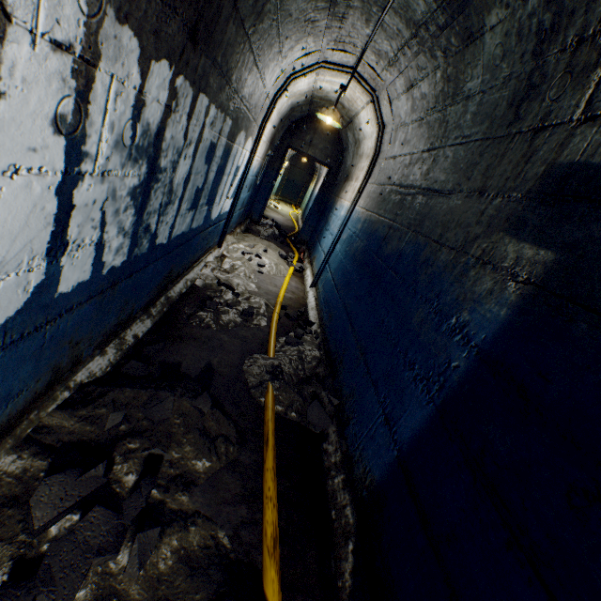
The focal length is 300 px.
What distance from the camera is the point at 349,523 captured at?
1.61 meters

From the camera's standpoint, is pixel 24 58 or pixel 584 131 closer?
pixel 24 58

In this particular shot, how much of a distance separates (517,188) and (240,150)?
9.85 feet

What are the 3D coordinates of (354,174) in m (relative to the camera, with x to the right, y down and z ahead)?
(1.01, -2.36, 5.62)

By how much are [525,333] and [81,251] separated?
70.8 inches

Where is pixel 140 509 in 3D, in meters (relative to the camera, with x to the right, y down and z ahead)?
(-0.67, 0.87, 1.26)

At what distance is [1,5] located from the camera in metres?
0.63

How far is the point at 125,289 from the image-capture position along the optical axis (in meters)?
1.89

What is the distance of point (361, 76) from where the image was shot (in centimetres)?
390

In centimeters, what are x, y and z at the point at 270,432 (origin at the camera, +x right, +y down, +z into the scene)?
(-20, 88, 200)

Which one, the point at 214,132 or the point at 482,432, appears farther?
the point at 214,132

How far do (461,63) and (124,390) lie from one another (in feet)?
10.4

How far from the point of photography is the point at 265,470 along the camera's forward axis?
1.76 m

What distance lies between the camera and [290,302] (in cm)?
438

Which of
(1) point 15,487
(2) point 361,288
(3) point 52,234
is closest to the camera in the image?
(3) point 52,234

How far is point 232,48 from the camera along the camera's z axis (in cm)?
197

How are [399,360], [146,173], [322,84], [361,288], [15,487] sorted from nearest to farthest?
1. [15,487]
2. [146,173]
3. [399,360]
4. [361,288]
5. [322,84]

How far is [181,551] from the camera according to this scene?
4.19 ft

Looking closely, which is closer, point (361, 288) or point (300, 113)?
point (361, 288)

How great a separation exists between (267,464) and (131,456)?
0.73 meters

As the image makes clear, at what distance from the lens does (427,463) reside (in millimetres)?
1313

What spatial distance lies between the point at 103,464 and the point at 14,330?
0.68 metres

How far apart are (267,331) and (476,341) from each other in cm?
232
